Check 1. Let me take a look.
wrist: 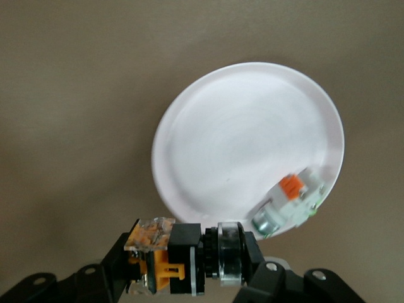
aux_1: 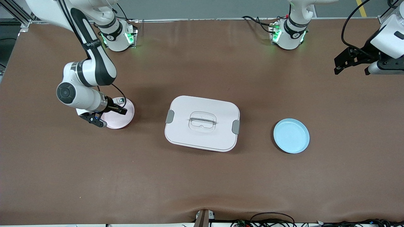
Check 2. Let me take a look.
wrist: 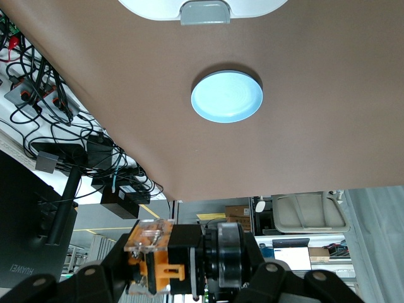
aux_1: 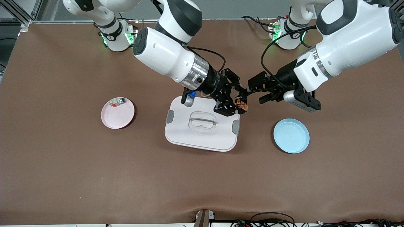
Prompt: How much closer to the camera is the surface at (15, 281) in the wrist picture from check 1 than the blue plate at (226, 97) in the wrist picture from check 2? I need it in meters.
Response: 0.352 m

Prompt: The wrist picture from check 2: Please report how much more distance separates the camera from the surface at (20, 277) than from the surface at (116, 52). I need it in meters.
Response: Approx. 0.175 m

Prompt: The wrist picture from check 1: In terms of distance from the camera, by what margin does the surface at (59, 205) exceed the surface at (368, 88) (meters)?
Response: Approx. 0.039 m

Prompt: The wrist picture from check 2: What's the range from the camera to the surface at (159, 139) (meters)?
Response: Approx. 0.838 m

